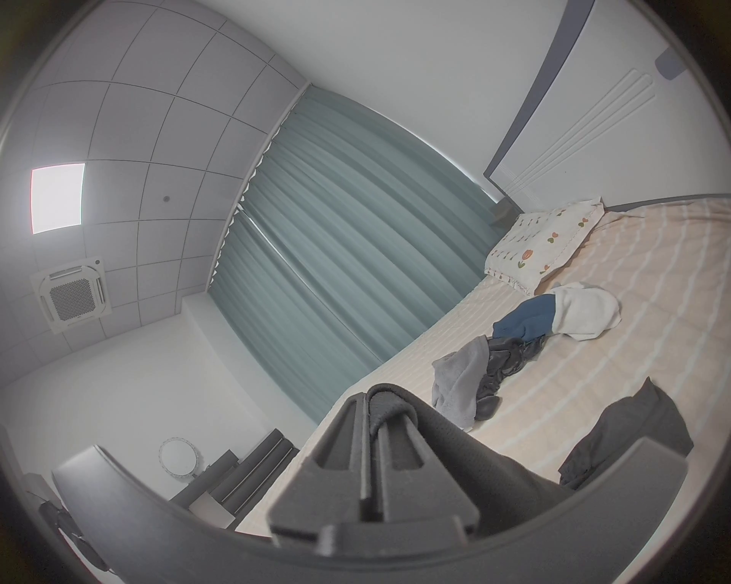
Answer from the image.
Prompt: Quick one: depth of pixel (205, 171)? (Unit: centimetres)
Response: 146.1

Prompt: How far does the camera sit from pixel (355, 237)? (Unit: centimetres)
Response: 169.7

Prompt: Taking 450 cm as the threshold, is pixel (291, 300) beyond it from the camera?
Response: no

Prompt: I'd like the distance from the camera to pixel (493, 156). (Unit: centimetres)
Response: 73.5

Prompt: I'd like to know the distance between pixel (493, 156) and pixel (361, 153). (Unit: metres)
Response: 1.154

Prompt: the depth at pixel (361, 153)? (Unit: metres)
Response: 1.504

